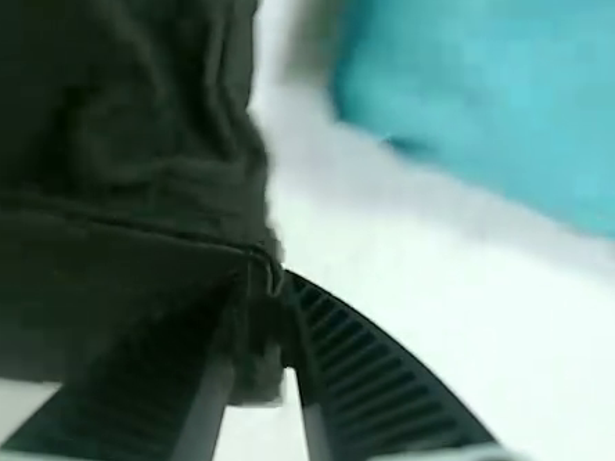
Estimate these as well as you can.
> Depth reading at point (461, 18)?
12.6 cm.
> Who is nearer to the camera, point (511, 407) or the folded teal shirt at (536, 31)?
The folded teal shirt at (536, 31).
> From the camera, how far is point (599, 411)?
18.5 cm.
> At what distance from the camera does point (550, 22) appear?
13.2 cm.
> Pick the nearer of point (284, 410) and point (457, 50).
Point (457, 50).
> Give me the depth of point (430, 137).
12.9 cm.
